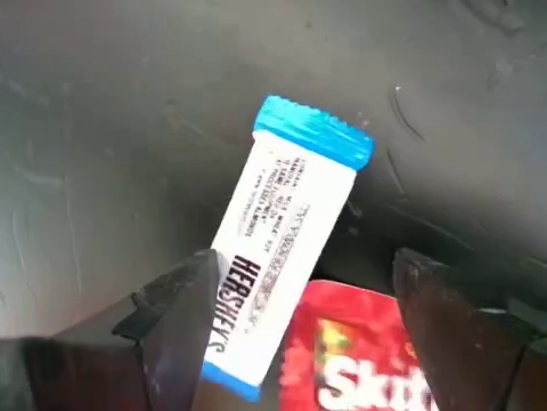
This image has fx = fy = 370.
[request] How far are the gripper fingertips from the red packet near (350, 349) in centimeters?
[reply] 2.9 centimetres.
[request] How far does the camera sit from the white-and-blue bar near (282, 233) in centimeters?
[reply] 10.4 centimetres.
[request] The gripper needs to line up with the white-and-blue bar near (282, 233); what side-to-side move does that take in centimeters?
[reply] Left: 0.8 centimetres.
